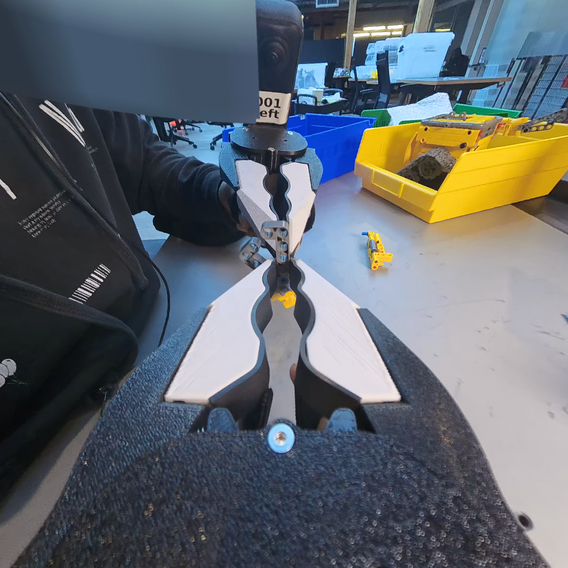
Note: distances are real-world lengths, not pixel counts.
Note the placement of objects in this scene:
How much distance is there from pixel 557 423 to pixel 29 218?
381 mm

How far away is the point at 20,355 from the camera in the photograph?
0.474 feet

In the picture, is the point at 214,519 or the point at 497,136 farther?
the point at 497,136

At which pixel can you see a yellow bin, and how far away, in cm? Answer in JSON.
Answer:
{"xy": [491, 190], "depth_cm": 36.3}

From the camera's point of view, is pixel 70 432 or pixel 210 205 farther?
pixel 210 205

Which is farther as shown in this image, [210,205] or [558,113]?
[558,113]

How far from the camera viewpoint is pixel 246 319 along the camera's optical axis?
89 millimetres

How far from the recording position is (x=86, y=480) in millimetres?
48

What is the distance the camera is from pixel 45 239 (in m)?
0.168

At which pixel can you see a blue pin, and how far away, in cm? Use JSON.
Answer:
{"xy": [282, 281], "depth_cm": 14.5}

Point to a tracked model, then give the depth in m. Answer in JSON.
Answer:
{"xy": [445, 144], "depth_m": 0.386}

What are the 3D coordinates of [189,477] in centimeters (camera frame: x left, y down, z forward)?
(1.8, 3.7, 4.6)

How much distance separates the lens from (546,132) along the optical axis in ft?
1.358

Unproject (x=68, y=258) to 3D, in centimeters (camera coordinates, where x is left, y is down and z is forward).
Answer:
(16.3, -1.9, 18.0)

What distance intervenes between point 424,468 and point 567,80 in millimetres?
5751

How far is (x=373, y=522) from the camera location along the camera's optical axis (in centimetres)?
4.1

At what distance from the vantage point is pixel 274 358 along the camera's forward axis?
0.207 m

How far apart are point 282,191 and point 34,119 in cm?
18.7

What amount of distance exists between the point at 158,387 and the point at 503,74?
626.0cm

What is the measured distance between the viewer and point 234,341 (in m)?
0.080
